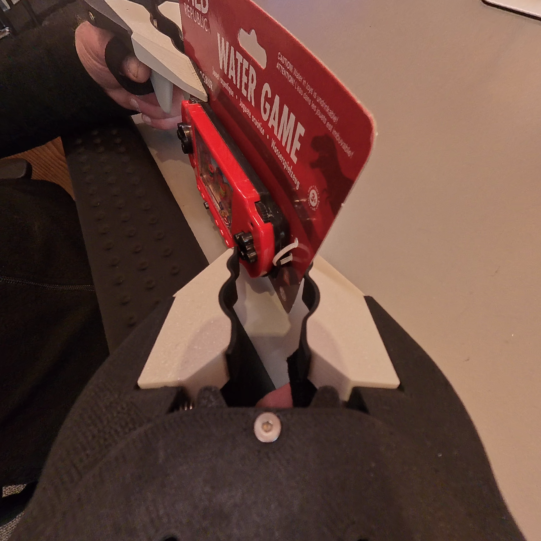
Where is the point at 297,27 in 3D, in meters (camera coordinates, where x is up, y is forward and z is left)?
(0.396, 0.370, -0.045)

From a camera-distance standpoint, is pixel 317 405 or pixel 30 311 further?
pixel 30 311

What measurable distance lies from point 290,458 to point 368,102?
0.346 meters

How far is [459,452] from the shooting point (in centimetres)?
4.9

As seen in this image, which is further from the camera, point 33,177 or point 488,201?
point 33,177

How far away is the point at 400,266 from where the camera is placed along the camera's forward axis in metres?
0.185

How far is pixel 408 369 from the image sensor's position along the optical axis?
0.216 feet

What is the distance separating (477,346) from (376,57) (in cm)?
36.8

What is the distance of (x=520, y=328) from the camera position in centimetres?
15.4

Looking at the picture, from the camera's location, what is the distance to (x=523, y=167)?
0.663ft

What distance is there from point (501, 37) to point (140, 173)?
0.464 m

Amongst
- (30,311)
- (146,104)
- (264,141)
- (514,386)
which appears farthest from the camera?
(146,104)

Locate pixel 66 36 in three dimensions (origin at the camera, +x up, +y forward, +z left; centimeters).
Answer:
(23.7, 22.9, 20.6)

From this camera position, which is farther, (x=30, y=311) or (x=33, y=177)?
(x=33, y=177)

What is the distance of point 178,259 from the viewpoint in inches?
7.92

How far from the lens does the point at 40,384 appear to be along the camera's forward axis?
221 millimetres

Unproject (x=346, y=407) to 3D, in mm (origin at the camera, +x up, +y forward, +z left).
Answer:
(-40, 66, -22)

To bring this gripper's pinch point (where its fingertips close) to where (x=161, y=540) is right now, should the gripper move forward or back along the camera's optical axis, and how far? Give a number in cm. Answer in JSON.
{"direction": "back", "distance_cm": 11.6}

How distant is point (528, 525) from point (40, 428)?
374 millimetres

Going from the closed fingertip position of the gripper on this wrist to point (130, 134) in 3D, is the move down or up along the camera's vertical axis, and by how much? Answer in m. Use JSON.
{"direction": "up", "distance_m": 0.164}

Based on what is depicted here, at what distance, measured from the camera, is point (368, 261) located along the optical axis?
0.628 feet

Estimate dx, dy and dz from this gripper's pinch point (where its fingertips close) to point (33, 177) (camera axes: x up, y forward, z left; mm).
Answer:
(240, 468, 648)

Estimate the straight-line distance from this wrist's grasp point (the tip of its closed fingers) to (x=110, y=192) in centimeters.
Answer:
21.5

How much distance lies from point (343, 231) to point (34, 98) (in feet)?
1.244

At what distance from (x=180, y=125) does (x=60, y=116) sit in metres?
0.229

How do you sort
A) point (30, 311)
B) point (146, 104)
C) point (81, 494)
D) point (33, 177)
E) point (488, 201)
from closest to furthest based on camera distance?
point (81, 494)
point (488, 201)
point (30, 311)
point (146, 104)
point (33, 177)

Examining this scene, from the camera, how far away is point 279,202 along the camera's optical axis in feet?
0.405
